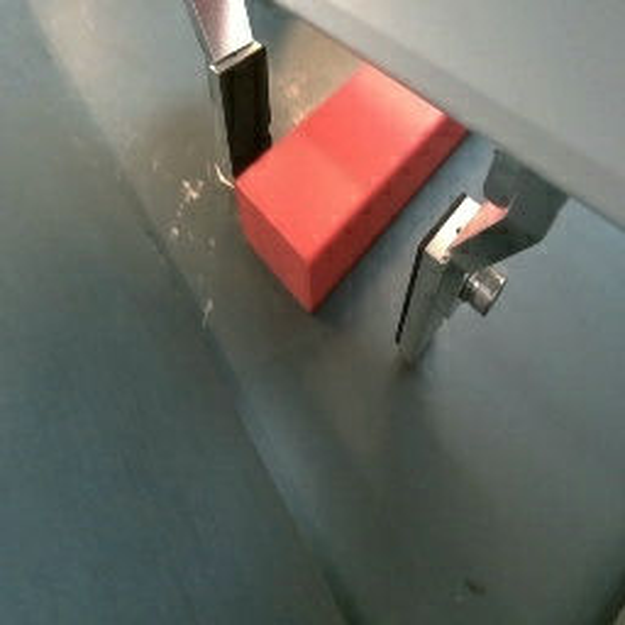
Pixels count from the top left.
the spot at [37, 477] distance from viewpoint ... 77 mm
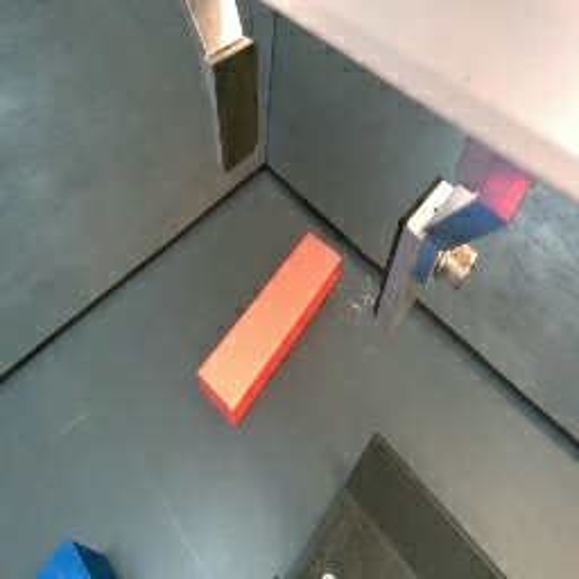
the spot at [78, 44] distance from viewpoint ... 318 mm
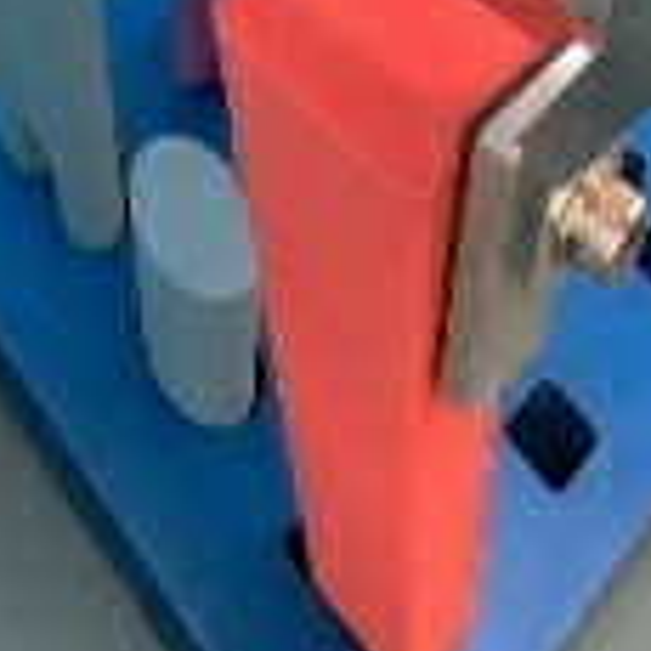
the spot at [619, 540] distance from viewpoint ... 258 mm
